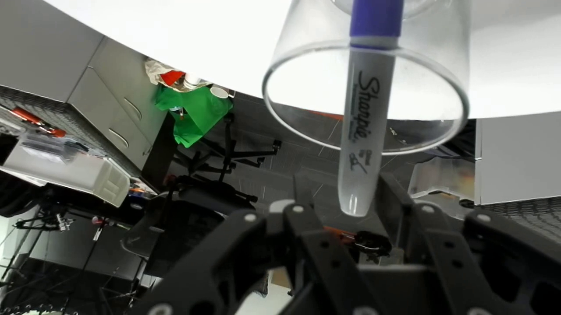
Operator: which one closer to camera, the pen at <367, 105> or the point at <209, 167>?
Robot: That would be the pen at <367, 105>.
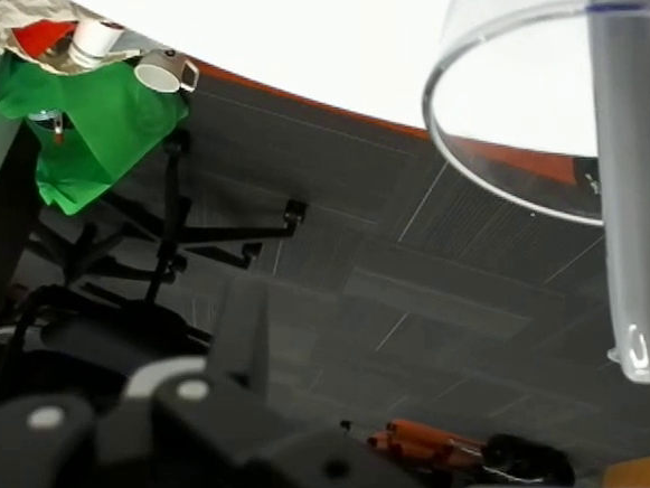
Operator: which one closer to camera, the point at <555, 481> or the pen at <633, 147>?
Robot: That would be the pen at <633, 147>.
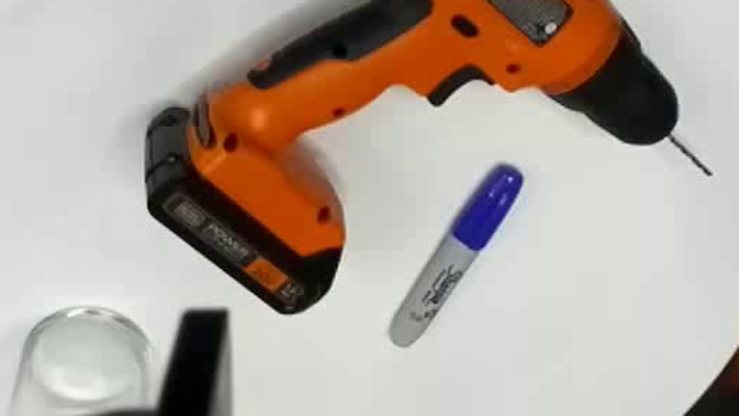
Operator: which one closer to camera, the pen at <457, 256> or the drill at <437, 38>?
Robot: That would be the drill.
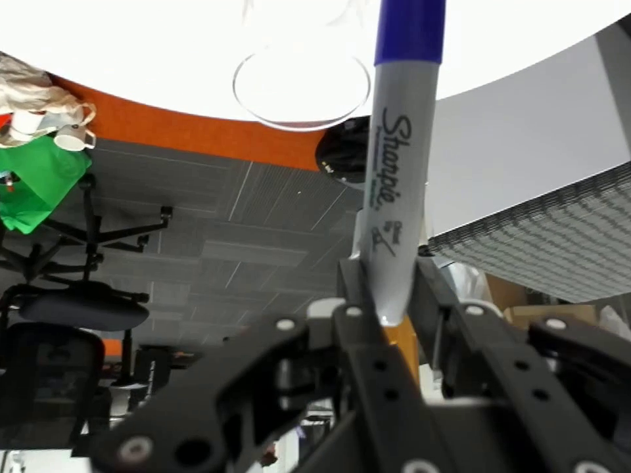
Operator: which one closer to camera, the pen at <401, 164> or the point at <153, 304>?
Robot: That would be the pen at <401, 164>.
